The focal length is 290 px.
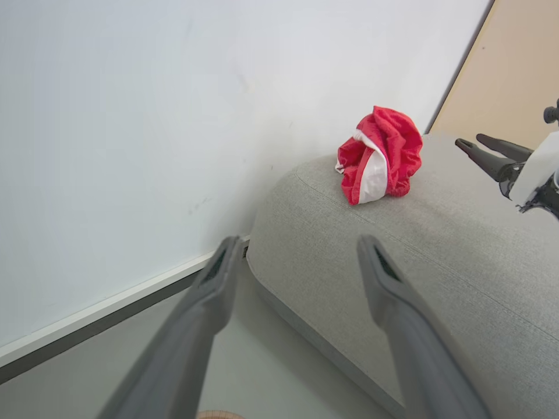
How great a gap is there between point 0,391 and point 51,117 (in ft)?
1.333

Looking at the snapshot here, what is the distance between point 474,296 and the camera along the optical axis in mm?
337

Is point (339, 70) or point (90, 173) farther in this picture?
point (339, 70)

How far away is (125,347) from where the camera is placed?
49.6 centimetres

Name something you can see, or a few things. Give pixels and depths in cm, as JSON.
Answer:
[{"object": "tan panel", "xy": [530, 58], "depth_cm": 123.9}, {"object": "seat", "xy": [443, 262], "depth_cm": 36.4}]

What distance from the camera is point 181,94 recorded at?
410mm

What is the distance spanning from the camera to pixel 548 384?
0.292 meters

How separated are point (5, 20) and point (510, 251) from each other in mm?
627

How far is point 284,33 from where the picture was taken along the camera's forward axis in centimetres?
49.1

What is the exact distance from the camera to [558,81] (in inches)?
46.95

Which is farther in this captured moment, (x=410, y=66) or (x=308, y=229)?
(x=410, y=66)

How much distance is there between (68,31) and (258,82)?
0.917ft

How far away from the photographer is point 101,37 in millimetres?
311

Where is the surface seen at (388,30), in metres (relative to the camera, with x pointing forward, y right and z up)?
(0.729, 0.280, 0.461)

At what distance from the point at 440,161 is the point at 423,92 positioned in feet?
2.452

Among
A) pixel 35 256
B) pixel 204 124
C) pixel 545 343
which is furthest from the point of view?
pixel 204 124

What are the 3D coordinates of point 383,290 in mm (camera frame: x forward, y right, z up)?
(80, 30, -23)

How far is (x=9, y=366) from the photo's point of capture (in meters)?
0.402
